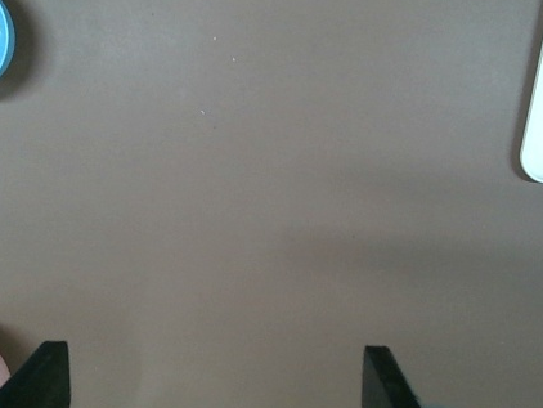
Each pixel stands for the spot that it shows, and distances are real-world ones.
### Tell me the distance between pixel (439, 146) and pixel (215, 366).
~39.4 cm

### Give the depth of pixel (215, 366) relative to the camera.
Looks like 65.2 cm.

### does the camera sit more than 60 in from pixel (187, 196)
No

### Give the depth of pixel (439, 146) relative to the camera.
Roughly 60.2 cm.

